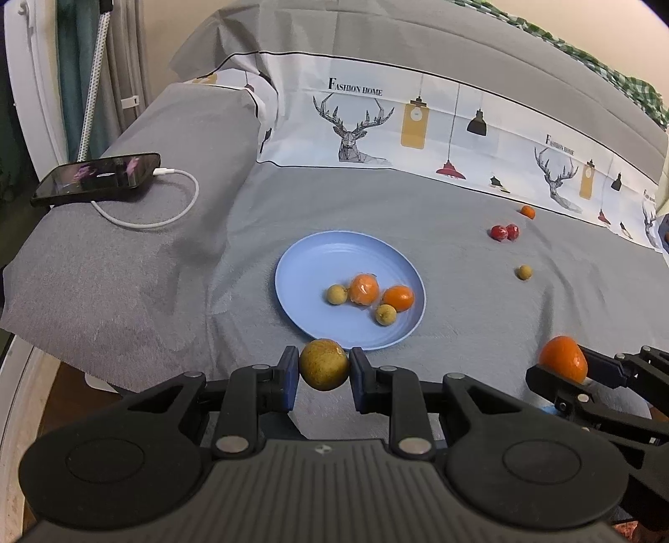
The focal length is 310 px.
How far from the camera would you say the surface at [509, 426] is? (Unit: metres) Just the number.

0.060

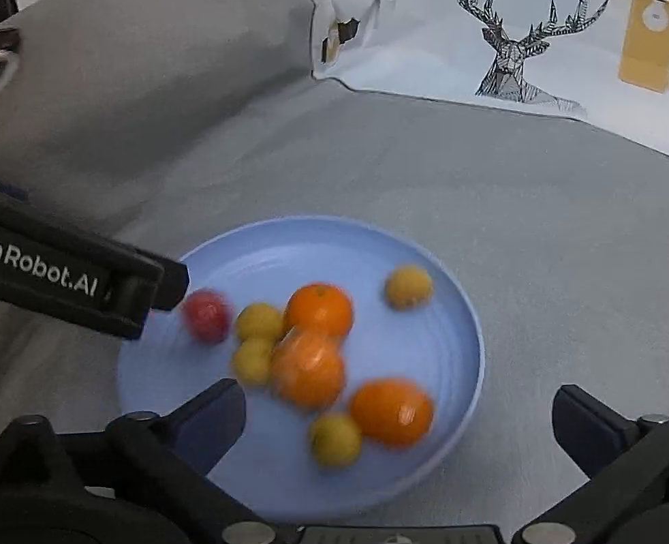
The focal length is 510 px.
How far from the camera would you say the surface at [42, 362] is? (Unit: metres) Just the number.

0.281

